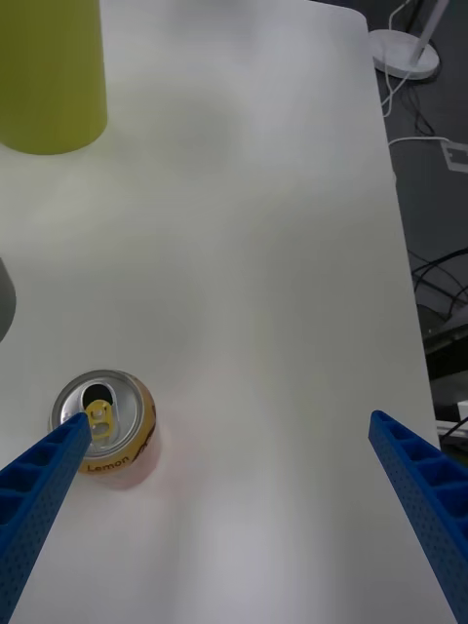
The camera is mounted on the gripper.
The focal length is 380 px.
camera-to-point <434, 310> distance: 57.4 in
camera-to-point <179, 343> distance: 15.5 in
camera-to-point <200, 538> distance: 12.2 in
